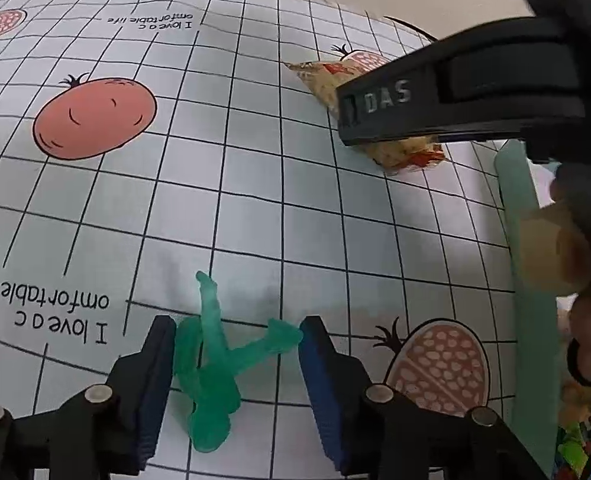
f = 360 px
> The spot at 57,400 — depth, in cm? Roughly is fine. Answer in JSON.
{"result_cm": 10}
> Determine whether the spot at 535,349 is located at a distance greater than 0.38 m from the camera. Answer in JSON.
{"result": false}
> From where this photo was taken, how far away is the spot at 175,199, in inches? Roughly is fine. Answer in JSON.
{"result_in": 6}
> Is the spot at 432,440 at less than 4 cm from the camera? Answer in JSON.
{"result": false}
